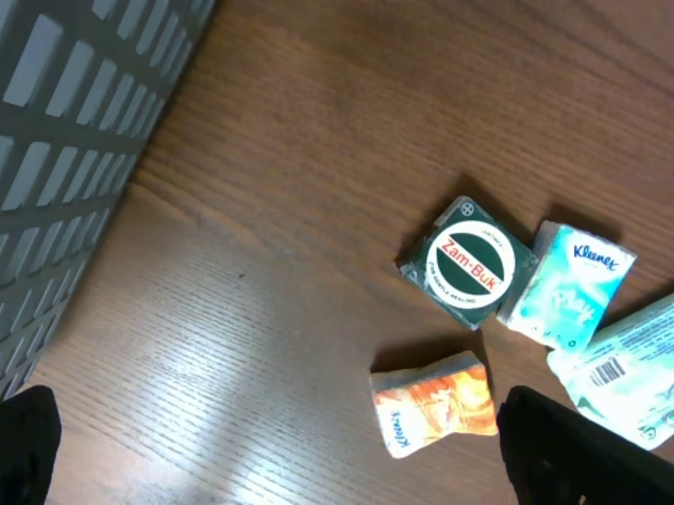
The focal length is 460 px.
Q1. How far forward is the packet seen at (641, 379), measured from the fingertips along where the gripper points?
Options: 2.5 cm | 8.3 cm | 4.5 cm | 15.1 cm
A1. 15.1 cm

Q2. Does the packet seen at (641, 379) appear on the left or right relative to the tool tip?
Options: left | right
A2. right

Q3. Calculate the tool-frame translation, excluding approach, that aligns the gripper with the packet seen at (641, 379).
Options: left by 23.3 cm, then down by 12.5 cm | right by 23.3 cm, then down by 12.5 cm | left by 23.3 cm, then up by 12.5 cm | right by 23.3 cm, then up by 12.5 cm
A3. right by 23.3 cm, then down by 12.5 cm

